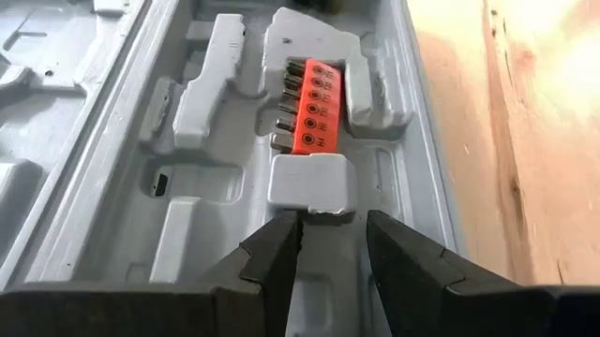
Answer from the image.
The vector from the grey block at (309, 183) to the orange bit holder at (314, 93) has a length of 4 centimeters.
To grasp the grey block at (309, 183), the gripper must open about 3 centimeters.
The orange bit holder at (314, 93) sits 13 centimeters from the camera.
